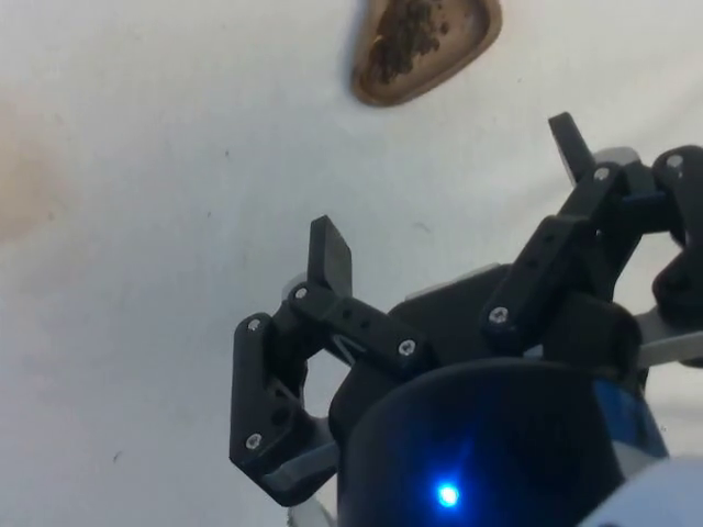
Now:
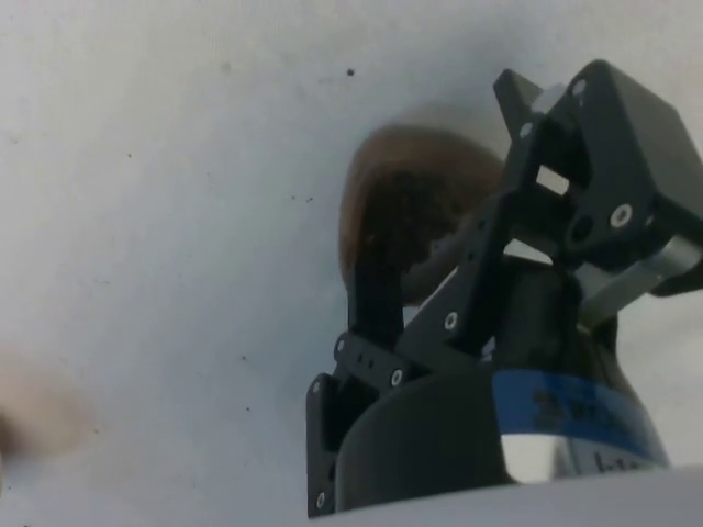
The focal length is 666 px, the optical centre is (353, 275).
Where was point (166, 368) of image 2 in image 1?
[152, 151]
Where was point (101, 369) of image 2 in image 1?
[90, 139]
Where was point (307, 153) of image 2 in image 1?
out of view
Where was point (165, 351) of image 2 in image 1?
[159, 131]
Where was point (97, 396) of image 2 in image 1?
[71, 173]
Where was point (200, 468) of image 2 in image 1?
[136, 284]
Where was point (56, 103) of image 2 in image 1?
out of view
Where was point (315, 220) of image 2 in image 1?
[335, 18]
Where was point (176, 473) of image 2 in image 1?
[109, 288]
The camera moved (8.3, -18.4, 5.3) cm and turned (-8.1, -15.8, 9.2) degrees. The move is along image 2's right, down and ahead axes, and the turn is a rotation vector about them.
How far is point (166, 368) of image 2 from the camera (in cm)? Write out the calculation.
Same point in image 1: (152, 151)
Lens distortion: small
With the camera's turn undone = (152, 151) rotated by (8.1, 15.8, -9.2) degrees = (313, 78)
Disparity in y = 78 - 368 = -290 px
Pixels from centre = 78 - 275 = -197 px
Depth = (focal length * move down - pixels from centre * move ahead) / disparity = (666 * (-18.4) - (-197) * 5.3) / (-290) = (-12254.4 - (-1044.1)) / (-290) = -11210.3 / (-290) = 38.7 cm
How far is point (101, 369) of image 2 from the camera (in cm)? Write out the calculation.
Same point in image 1: (90, 139)
Lens distortion: small
With the camera's turn undone = (90, 139) rotated by (8.1, 15.8, -9.2) degrees = (256, 79)
Disparity in y = 79 - 369 = -290 px
Pixels from centre = 79 - 275 = -196 px
Depth = (focal length * move down - pixels from centre * move ahead) / disparity = (666 * (-18.4) - (-196) * 5.3) / (-290) = (-12254.4 - (-1038.8)) / (-290) = -11215.6 / (-290) = 38.7 cm
